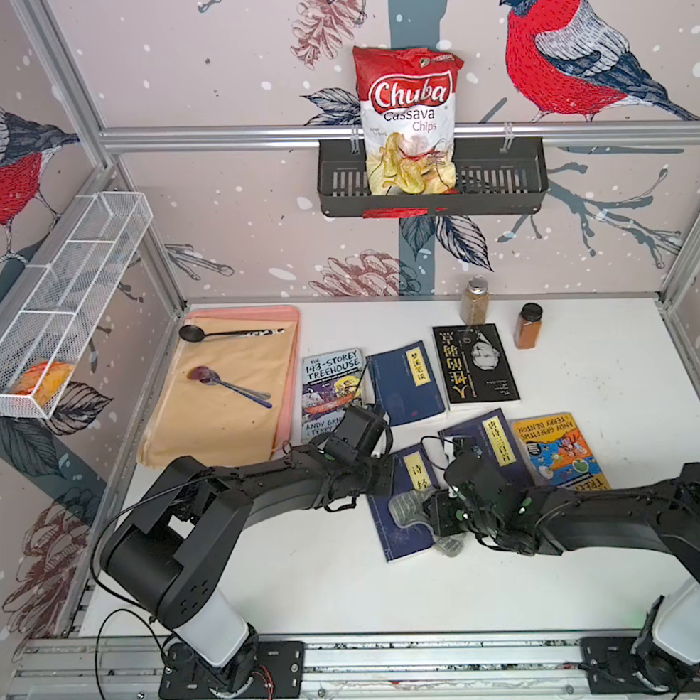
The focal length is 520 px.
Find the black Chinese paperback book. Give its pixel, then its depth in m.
(475, 367), 1.087 m
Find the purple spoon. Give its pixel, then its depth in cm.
(202, 374), 108.2 cm
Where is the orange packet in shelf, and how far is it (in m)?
(43, 381), 0.654 m
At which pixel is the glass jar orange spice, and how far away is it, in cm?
(528, 325), 108.1 cm
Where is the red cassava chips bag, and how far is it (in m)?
(407, 97), 0.830 m
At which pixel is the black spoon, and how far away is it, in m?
(191, 332), 1.142 m
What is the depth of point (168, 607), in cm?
44.0
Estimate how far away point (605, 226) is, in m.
1.167
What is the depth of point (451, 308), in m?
1.205
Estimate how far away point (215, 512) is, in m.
0.472
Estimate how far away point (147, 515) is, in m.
0.479
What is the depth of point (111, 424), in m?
1.024
